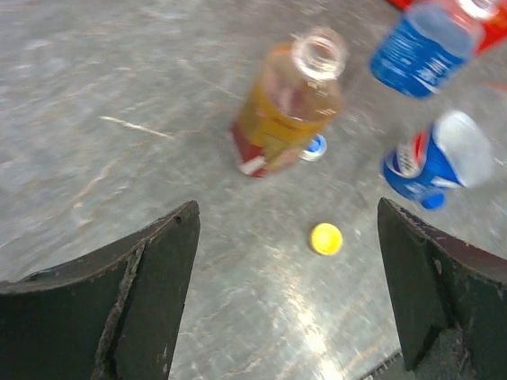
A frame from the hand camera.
Q: What does the yellow cap measure across?
[A] 1.9 centimeters
[B] 3.3 centimeters
A: [B]
Q: Quick one: depth of the yellow cap?
[A] 4.8 centimeters
[B] 18.4 centimeters
[C] 36.0 centimeters
[D] 9.4 centimeters
A: [C]
